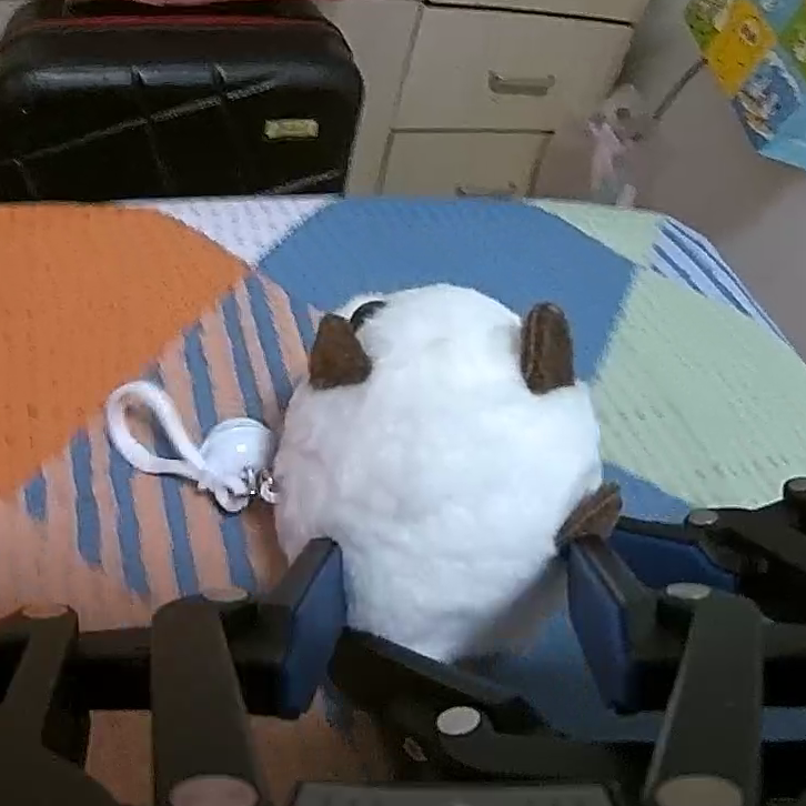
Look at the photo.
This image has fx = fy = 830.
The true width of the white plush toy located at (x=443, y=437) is 6.8 centimeters.
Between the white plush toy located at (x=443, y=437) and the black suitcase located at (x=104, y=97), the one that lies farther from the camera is the black suitcase.
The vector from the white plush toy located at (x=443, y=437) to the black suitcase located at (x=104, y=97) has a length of 61.7 centimeters.
